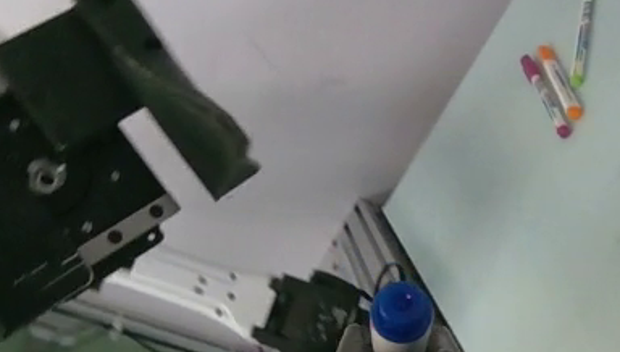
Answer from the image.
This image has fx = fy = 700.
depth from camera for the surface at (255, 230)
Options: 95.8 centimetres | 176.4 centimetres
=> 95.8 centimetres
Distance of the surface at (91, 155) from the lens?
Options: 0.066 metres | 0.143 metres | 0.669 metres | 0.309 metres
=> 0.309 metres
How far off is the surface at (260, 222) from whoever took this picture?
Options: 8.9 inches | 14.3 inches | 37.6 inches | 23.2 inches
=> 37.6 inches
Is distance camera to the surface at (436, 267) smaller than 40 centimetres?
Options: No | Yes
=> No
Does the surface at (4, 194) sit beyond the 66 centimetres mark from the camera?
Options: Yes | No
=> No
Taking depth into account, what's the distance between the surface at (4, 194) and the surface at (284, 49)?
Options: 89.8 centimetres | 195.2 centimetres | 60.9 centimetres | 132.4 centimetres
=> 60.9 centimetres
